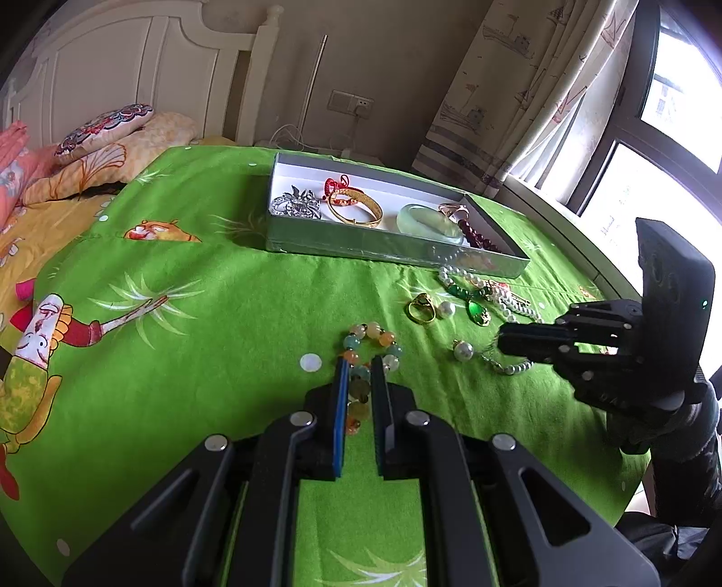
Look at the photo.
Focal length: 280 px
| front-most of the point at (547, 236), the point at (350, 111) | point at (547, 236) |
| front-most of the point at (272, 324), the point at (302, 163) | point at (272, 324) |
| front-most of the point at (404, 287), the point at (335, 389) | point at (335, 389) |
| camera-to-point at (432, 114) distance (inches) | 39.0 |
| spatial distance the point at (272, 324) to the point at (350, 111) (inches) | 42.3 |
